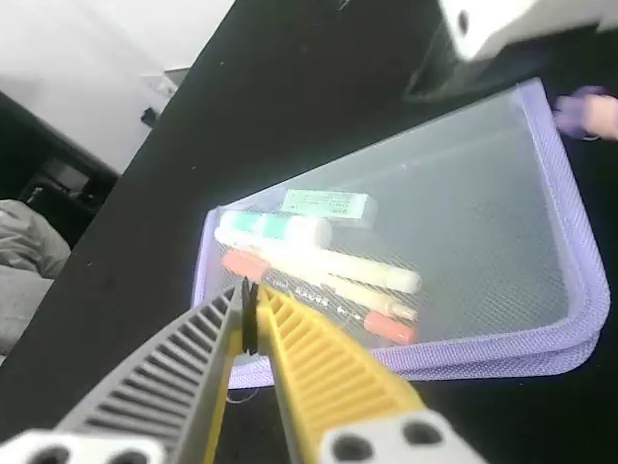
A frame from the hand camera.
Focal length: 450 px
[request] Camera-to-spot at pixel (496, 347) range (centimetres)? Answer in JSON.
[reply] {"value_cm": 20.6}
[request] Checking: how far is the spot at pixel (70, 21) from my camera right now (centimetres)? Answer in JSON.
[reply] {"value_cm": 140.5}
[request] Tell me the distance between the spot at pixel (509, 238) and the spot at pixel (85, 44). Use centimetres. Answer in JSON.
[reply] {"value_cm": 161.9}
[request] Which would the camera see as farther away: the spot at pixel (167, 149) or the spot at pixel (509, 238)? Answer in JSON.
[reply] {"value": "spot at pixel (167, 149)"}
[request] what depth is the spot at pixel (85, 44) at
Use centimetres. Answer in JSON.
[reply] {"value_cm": 147.4}
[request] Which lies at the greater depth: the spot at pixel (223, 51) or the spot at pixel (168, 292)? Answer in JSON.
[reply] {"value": "spot at pixel (223, 51)"}
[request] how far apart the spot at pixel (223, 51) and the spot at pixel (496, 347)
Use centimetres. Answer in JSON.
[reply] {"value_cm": 51.7}
